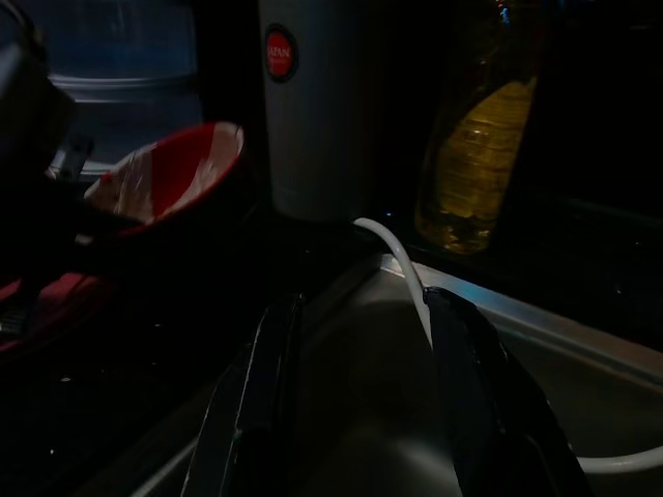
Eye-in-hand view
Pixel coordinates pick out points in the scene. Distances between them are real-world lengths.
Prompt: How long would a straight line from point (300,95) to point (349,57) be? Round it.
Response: About 5 centimetres.

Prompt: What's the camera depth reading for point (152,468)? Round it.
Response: About 23 centimetres.

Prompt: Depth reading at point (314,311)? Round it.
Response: About 35 centimetres.

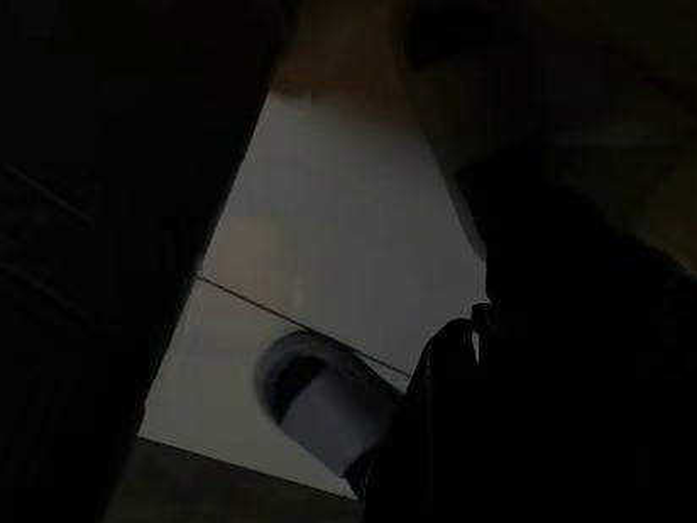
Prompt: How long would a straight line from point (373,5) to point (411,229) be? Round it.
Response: About 20 centimetres.

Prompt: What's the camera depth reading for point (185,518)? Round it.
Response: About 85 centimetres.

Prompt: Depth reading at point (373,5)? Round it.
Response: About 52 centimetres.

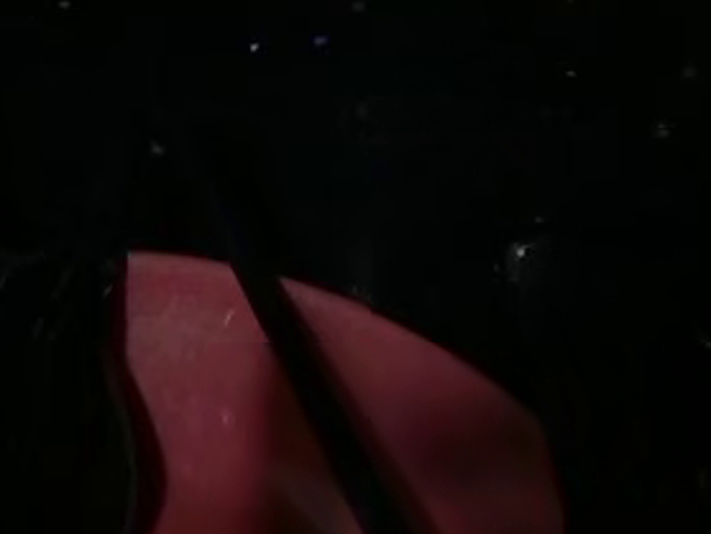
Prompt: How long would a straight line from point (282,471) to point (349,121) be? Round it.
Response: About 11 centimetres.

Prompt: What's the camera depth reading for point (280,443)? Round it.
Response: About 16 centimetres.

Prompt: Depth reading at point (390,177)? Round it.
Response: About 23 centimetres.

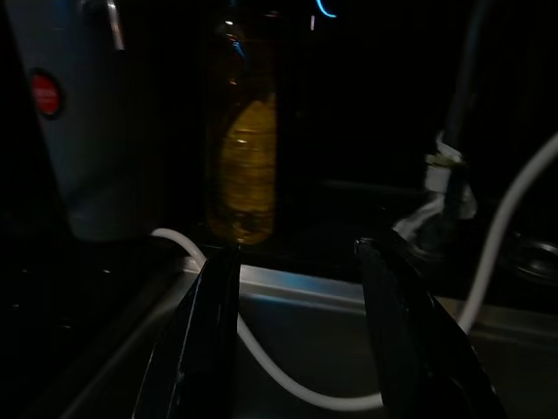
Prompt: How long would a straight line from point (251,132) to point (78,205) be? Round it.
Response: About 20 centimetres.

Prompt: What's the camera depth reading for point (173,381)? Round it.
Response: About 6 centimetres.

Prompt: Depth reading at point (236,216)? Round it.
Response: About 45 centimetres.

